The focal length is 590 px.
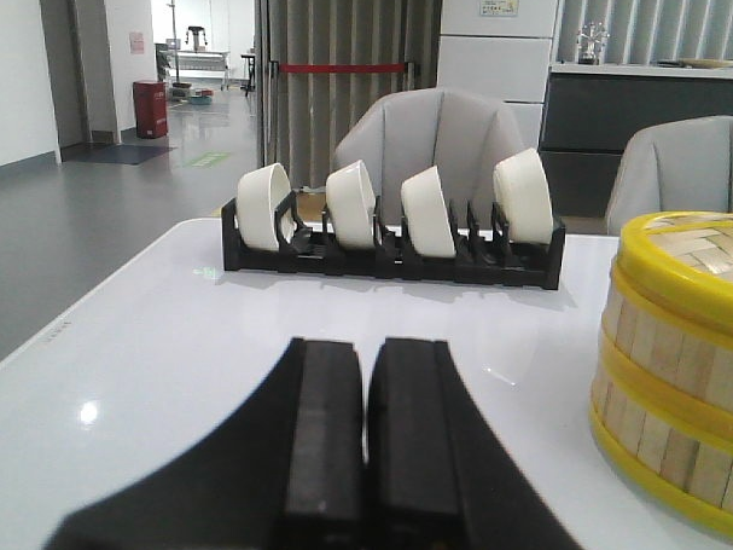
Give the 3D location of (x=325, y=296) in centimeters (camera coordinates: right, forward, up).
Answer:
(-4.6, 66.0, -2.4)

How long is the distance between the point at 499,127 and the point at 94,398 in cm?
124.4

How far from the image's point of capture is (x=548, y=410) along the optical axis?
471 millimetres

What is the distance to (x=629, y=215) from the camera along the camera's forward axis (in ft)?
3.202

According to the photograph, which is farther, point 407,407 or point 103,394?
point 103,394

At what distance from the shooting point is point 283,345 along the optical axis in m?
0.553

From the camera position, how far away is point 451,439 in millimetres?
87

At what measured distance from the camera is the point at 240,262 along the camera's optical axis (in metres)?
0.719

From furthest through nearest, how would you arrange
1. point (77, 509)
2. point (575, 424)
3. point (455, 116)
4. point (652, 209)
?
point (455, 116) > point (652, 209) > point (575, 424) > point (77, 509)

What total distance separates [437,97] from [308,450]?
1.579 meters

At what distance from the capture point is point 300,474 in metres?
0.079

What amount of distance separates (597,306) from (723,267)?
1.057ft

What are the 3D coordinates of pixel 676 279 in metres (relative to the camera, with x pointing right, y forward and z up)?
(0.182, 0.349, -0.003)

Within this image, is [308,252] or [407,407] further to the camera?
[308,252]

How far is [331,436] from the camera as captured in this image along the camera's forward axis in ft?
0.285

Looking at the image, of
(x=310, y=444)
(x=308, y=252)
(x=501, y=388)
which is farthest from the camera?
(x=308, y=252)

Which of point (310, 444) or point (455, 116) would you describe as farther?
point (455, 116)

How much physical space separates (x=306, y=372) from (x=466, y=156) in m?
1.489

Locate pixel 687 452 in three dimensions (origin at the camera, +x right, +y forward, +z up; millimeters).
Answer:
(191, 360, -105)

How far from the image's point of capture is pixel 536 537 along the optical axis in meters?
0.071

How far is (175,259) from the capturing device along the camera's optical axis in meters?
0.755

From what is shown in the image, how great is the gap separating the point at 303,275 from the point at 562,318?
0.300m

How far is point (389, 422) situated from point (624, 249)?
359mm
